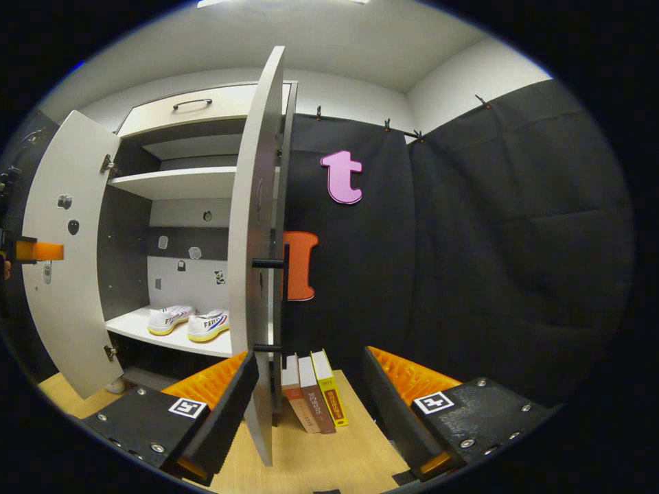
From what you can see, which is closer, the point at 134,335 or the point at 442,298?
the point at 134,335

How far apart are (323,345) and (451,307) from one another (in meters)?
0.535

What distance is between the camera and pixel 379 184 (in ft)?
2.862

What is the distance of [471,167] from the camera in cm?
66.6

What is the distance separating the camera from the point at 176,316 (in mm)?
462

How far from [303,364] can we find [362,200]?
0.695 meters

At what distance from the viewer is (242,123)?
0.459 m

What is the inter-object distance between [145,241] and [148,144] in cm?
40.8

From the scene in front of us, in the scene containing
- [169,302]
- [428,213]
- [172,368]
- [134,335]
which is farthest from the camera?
[428,213]

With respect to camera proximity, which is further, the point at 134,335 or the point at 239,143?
the point at 239,143

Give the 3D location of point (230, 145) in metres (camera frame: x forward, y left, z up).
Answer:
(0.576, 0.311, 0.382)

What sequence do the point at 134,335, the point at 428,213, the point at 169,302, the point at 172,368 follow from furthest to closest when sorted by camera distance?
the point at 428,213 > the point at 169,302 > the point at 172,368 > the point at 134,335

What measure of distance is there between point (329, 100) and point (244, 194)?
1.262m

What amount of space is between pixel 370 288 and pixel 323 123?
84.1 centimetres

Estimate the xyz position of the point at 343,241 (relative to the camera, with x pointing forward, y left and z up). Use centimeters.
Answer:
(81.9, -5.4, 2.2)

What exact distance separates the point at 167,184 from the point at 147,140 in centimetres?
21.5

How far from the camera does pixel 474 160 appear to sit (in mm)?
648

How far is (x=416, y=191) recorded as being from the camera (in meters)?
0.937

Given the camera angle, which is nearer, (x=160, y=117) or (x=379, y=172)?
(x=160, y=117)

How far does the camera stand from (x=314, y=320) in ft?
2.562

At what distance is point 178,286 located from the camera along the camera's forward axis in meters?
0.627

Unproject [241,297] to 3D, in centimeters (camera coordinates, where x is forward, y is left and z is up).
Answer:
(15.7, 6.9, -4.6)

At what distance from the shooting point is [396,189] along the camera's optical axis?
894 millimetres
